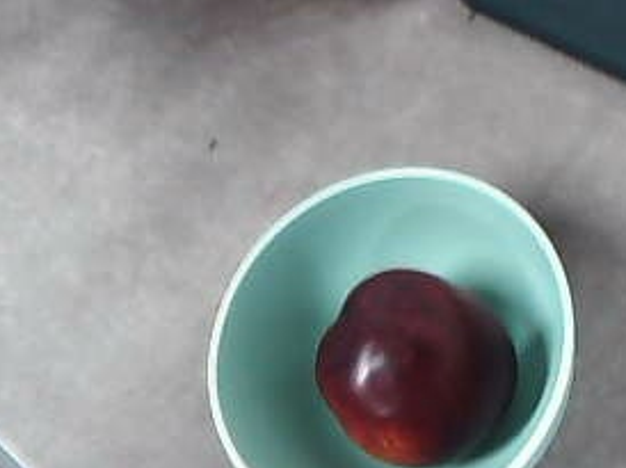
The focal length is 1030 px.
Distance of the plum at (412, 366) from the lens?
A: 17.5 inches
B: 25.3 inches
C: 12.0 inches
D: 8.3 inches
C: 12.0 inches
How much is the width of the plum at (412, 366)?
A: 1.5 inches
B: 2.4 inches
B: 2.4 inches
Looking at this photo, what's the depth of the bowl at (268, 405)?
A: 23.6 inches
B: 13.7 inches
B: 13.7 inches
